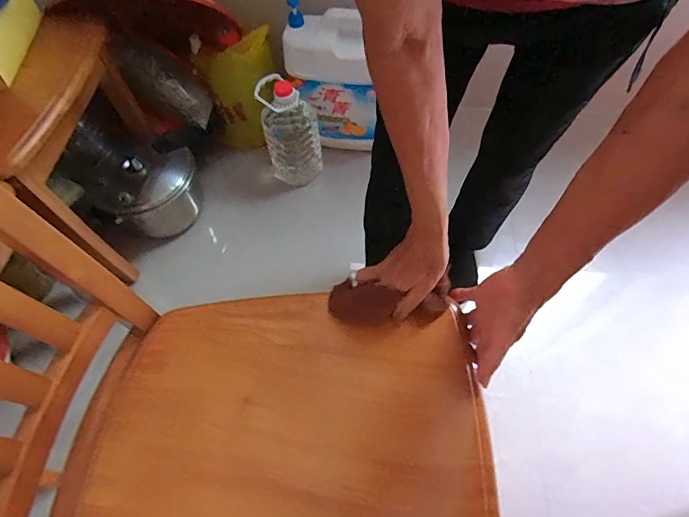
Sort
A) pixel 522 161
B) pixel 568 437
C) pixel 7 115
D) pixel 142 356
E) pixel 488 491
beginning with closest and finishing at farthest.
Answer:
pixel 488 491 < pixel 142 356 < pixel 522 161 < pixel 7 115 < pixel 568 437

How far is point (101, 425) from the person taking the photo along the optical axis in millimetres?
458

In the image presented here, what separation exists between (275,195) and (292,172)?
5.98 inches

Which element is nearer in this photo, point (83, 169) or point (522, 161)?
point (522, 161)

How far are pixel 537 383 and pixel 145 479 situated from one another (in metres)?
0.75

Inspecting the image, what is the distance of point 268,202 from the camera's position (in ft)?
4.16

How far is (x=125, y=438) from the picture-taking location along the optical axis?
44.4 centimetres

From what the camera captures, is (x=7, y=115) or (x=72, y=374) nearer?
(x=72, y=374)

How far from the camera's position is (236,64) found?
105.2cm

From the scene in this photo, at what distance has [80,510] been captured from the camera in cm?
42.0

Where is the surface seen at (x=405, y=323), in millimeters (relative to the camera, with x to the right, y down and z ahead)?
(71, 76, 493)

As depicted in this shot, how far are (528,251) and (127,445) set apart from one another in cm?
45.4

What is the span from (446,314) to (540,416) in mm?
516

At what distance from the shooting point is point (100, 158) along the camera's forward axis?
1.00 metres

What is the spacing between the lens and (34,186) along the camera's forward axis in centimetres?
69.0

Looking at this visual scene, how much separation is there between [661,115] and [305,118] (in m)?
0.81

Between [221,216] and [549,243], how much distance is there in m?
0.96

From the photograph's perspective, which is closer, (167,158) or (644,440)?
(644,440)

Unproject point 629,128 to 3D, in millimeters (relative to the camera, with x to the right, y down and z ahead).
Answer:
(216, -98, 321)

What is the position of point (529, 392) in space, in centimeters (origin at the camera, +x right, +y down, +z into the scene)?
(38.1, 27.7, 87.4)

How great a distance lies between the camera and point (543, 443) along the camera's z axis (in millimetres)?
829

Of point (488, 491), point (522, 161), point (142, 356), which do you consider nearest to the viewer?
point (488, 491)

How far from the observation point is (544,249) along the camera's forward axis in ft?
1.30
